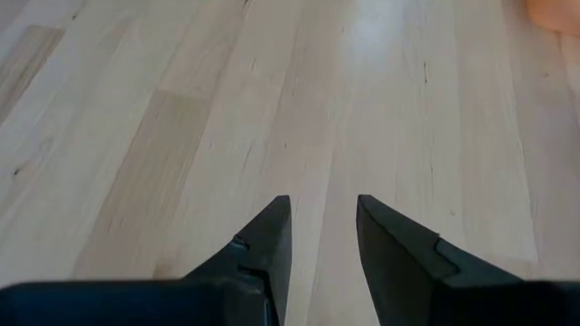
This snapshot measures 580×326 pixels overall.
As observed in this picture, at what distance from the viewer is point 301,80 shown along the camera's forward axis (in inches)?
10.26

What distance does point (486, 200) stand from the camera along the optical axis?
225 millimetres

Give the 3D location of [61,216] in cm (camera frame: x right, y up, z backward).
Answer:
(-14.2, -3.3, -20.5)

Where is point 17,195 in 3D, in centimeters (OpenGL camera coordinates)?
(-17.3, -2.1, -20.9)

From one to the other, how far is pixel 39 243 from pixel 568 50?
438 millimetres

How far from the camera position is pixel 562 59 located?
0.942ft

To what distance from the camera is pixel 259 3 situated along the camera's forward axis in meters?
0.296

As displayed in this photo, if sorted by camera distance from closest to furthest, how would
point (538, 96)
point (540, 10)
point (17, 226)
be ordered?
point (17, 226)
point (538, 96)
point (540, 10)

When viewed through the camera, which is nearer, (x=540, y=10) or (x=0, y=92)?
(x=0, y=92)

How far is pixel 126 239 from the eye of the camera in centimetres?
20.1

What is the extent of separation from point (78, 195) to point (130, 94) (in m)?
0.082

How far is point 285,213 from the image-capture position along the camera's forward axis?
0.302 feet

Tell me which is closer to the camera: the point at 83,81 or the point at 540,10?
the point at 83,81

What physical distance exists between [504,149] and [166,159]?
24.4 cm

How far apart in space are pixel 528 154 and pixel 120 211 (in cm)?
28.8

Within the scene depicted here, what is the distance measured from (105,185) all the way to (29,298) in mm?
200

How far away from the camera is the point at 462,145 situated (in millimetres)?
243

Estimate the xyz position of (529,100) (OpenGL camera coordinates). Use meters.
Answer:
(0.195, 0.051, -0.265)

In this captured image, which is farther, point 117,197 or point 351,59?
point 351,59

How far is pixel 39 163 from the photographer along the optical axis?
21.9cm

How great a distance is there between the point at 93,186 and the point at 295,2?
0.742 feet

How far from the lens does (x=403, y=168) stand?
0.232 metres

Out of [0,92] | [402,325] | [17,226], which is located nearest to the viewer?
[402,325]
